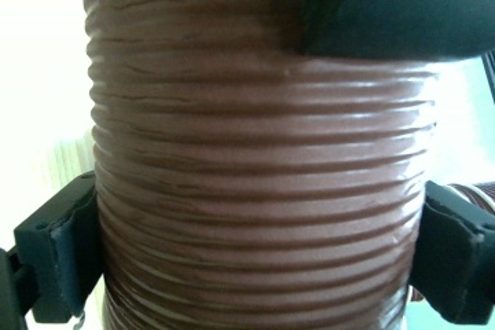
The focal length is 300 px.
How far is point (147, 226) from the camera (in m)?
0.054
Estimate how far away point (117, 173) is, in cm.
5.8
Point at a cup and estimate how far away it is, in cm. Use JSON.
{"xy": [260, 206], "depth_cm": 4.7}
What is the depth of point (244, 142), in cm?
4.5
